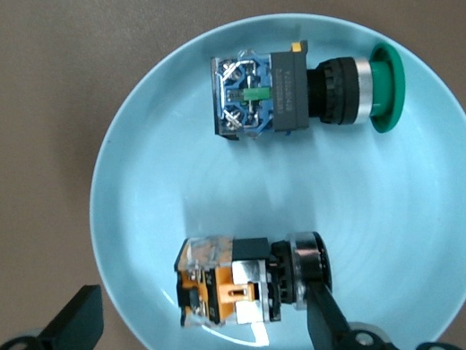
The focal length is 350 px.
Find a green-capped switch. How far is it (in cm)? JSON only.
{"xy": [297, 98], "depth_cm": 14.4}
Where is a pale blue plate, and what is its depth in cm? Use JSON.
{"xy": [145, 165], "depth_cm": 17.6}
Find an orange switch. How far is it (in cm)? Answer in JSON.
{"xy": [244, 286], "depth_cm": 14.5}
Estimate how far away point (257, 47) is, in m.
0.163
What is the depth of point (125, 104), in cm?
15.5
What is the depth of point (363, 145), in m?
0.174
